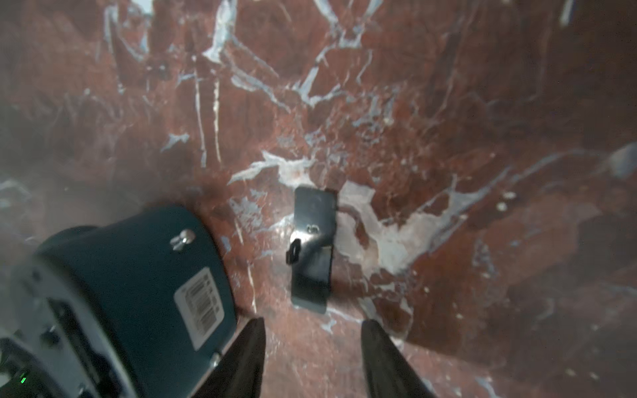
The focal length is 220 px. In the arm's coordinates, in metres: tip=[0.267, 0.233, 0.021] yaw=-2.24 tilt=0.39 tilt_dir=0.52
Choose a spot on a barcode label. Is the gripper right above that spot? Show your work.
Barcode label: pixel (197, 300)
Where the gripper would land: (321, 307)
Offset right in the picture: about -0.054 m
Offset up in the picture: about 0.003 m
Picture right, in the arm's axes = (cos(yaw), sin(yaw)) = (cos(-2.24), sin(-2.24)) = (-0.620, -0.784)
Picture up, in the arm's axes = (-sin(yaw), cos(yaw)) = (0.784, -0.620)
Move = offset right * picture right + offset up * picture up = -0.054 * (-0.620, -0.784) + 0.003 * (0.784, -0.620) = (0.036, 0.040) m
Target = tip + move = (0.267, 0.233) + (0.036, 0.040) = (0.303, 0.273) m
Length of the move = sqrt(0.036^2 + 0.040^2) = 0.054 m
Lined up (within 0.02 m)? 0.054 >= 0.02, so no
